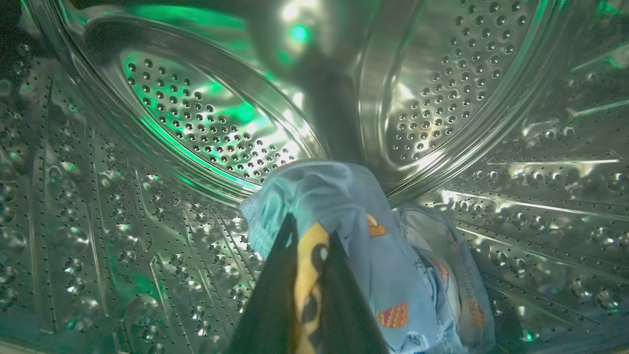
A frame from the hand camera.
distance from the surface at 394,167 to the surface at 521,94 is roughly 15.3 cm
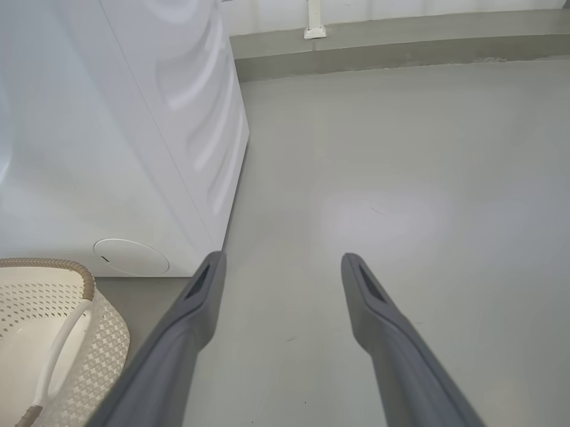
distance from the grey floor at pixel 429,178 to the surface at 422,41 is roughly 48.7 cm
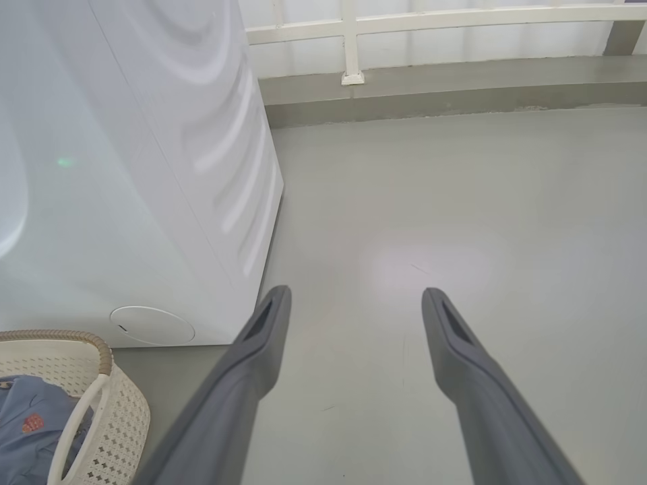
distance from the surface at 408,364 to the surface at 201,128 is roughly 38.7 cm
